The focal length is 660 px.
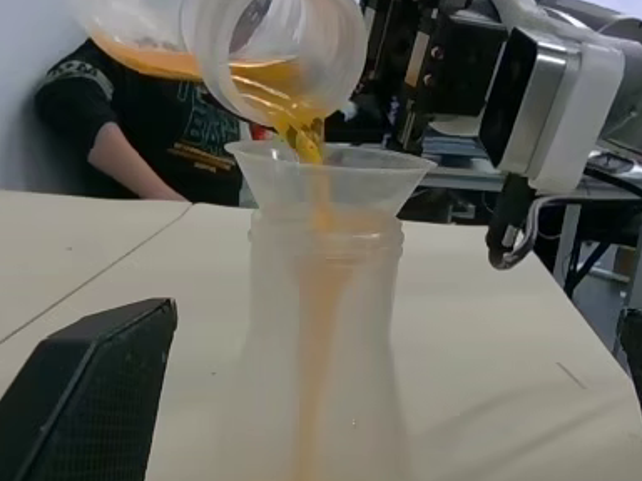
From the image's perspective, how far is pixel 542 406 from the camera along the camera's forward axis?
0.37 meters

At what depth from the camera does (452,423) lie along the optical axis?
0.34 metres

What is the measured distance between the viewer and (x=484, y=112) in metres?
0.24

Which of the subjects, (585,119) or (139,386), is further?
(585,119)

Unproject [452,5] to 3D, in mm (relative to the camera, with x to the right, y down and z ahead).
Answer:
(43, -77, 220)

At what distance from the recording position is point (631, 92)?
0.963 feet

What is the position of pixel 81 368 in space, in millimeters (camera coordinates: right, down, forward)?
(-25, 14, 70)

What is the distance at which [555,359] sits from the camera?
1.444 ft

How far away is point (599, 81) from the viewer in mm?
221

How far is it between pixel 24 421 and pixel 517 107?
0.20 m

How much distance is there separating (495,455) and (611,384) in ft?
0.44

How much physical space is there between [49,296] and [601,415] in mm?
389

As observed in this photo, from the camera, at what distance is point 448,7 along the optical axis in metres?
0.22

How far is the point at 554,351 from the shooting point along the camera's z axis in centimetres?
45.3

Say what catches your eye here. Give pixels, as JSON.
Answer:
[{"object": "clear funnel", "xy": [330, 179]}]

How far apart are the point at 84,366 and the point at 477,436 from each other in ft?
0.97
